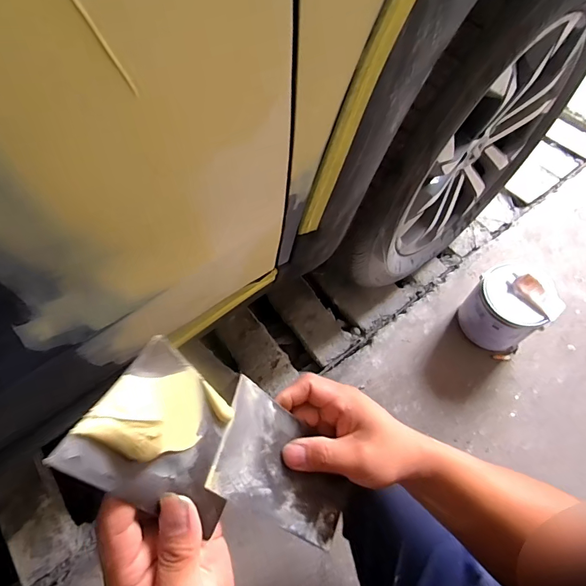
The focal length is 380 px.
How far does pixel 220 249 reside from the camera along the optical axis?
0.39 metres

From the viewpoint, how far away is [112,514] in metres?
0.19

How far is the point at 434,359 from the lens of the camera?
3.011 ft

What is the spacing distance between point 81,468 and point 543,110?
106.7 centimetres

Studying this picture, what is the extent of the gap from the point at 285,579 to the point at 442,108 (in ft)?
2.70

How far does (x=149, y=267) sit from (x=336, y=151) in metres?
0.22

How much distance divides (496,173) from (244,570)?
3.337 ft

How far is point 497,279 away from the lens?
2.735 ft

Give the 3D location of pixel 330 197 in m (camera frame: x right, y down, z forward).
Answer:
(0.045, -0.114, 0.458)

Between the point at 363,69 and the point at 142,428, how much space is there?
0.33m

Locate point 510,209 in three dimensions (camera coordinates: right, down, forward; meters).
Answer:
(0.676, -0.259, 1.194)

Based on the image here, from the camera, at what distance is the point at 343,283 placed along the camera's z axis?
106.7 centimetres

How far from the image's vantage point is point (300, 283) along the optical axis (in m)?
1.06

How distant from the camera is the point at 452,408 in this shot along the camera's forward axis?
861 mm

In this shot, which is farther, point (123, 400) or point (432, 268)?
point (432, 268)

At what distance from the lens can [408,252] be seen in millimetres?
929

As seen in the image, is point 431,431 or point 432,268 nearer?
point 431,431

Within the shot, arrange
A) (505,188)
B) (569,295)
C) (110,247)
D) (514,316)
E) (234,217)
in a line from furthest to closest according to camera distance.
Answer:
1. (505,188)
2. (569,295)
3. (514,316)
4. (234,217)
5. (110,247)

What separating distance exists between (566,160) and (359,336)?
37.52 inches

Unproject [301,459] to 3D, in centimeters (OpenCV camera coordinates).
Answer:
(0.6, 12.4, 28.6)

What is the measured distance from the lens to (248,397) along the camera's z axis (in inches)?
10.84

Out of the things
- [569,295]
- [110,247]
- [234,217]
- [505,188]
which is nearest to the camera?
[110,247]
